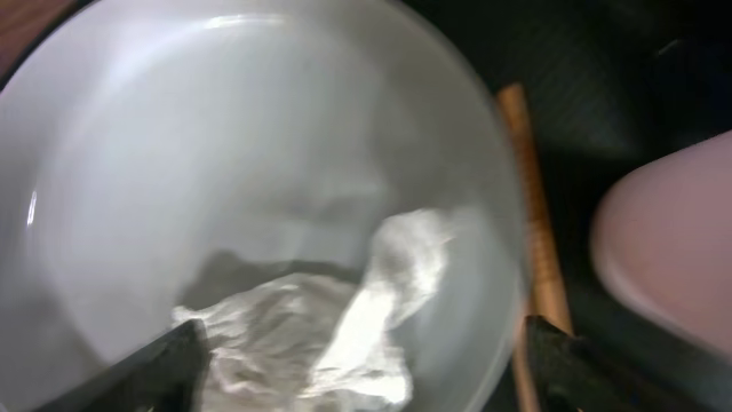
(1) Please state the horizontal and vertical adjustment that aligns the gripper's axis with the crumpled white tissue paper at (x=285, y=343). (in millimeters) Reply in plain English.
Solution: Relative to where the gripper currently aims, the crumpled white tissue paper at (x=285, y=343) lies 29 millimetres left and 32 millimetres down.
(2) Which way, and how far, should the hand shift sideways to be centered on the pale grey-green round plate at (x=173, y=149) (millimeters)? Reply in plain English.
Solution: For the fingers to line up with the pale grey-green round plate at (x=173, y=149), the hand should shift 74 millimetres left.
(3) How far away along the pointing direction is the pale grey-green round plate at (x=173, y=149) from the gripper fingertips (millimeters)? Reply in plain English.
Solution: The approach depth from the fingertips to the pale grey-green round plate at (x=173, y=149) is about 66 millimetres.
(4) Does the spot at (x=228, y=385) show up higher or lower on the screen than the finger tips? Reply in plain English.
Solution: In the image, the spot at (x=228, y=385) appears lower than the finger tips.
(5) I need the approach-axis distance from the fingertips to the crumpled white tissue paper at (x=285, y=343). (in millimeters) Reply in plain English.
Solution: Along the gripper's pointing direction, the crumpled white tissue paper at (x=285, y=343) lies ahead of the fingertips by 29 millimetres.
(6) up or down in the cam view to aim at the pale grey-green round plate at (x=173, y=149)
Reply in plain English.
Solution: To line up on the pale grey-green round plate at (x=173, y=149), the camera view shows the gripper should go up.
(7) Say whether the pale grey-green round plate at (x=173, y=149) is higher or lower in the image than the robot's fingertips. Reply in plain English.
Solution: The pale grey-green round plate at (x=173, y=149) is higher in the image.
